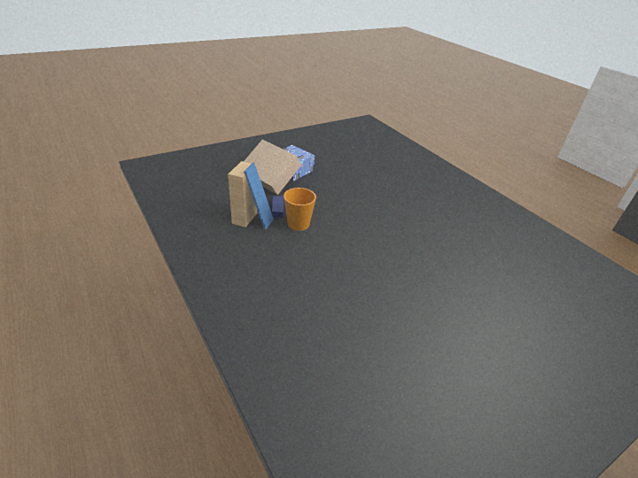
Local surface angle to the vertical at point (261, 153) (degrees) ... 59
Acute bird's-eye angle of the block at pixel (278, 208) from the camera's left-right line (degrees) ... 87
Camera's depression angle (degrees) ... 39
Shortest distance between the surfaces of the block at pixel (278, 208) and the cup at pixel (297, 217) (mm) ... 20
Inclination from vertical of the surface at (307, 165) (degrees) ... 0
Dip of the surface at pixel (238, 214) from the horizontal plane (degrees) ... 90
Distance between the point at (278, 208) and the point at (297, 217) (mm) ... 99
